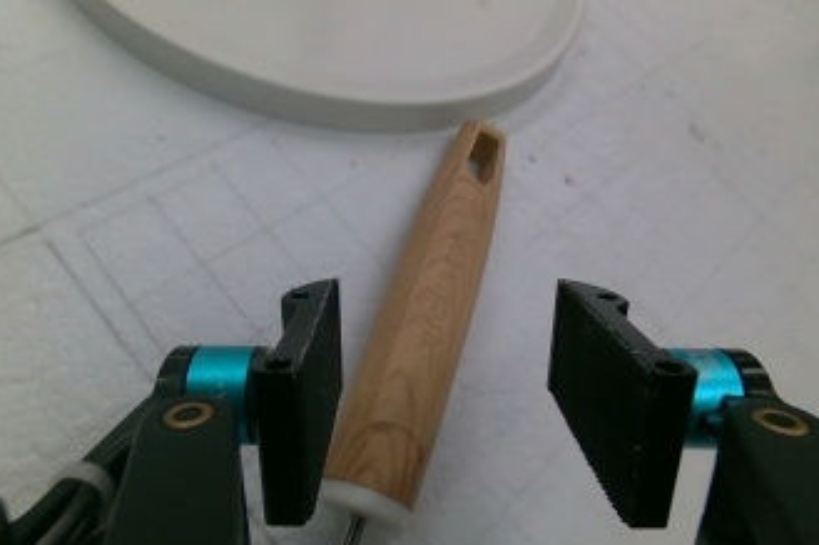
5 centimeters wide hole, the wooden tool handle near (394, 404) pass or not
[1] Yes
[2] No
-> 1
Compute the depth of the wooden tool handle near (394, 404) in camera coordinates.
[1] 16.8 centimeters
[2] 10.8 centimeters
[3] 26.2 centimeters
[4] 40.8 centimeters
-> 2
